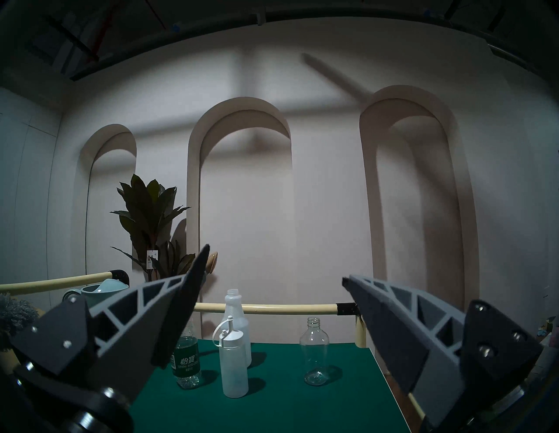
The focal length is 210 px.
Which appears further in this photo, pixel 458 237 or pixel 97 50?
pixel 97 50

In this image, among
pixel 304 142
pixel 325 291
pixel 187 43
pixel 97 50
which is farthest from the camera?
pixel 97 50

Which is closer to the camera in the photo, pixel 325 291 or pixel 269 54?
pixel 325 291

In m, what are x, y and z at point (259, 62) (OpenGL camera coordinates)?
(-0.141, 1.268, -1.628)

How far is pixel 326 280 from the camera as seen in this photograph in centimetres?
138.4

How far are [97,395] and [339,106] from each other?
1.776 m

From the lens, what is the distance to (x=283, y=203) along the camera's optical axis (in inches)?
65.42

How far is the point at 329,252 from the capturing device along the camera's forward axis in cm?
140.1

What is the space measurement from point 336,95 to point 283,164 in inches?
25.92

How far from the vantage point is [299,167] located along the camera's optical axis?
4.886 ft

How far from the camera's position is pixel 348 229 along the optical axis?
140.2cm

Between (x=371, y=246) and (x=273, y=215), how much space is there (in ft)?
2.413

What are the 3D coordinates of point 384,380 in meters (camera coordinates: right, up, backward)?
(0.225, -0.342, -0.383)

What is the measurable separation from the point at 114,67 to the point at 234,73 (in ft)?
4.923

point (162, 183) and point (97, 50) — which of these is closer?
point (162, 183)

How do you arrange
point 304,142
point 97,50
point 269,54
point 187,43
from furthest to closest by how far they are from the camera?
point 97,50 > point 187,43 > point 269,54 > point 304,142

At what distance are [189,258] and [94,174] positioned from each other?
153.7 cm

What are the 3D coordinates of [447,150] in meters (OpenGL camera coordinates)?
(1.398, 0.536, -1.546)

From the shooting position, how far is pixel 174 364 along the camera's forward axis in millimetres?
391

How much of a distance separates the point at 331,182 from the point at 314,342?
1186 millimetres

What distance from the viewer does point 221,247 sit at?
169.3 centimetres

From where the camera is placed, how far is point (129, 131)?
171.3 centimetres

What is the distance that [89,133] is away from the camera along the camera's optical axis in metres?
1.776
